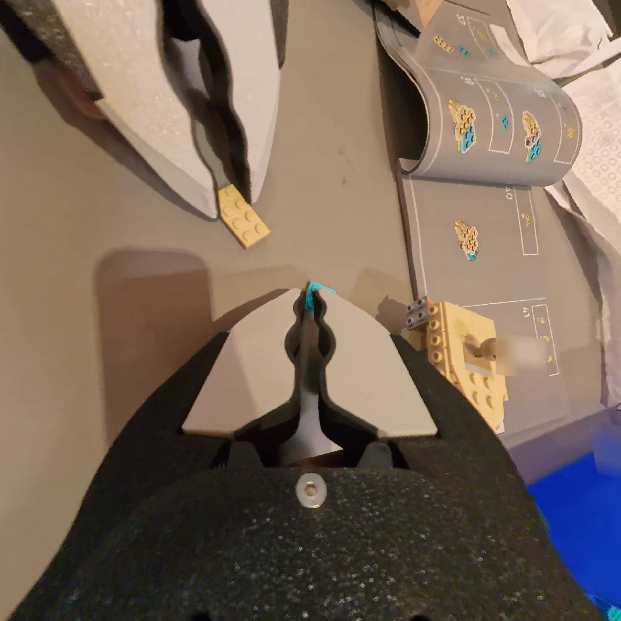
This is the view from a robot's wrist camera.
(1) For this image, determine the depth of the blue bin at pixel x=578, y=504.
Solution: 16 cm
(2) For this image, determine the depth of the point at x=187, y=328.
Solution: 13 cm
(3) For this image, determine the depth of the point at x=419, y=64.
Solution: 17 cm
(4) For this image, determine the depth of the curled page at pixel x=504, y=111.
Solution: 16 cm
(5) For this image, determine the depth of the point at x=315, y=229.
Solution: 16 cm
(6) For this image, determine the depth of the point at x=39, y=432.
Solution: 11 cm
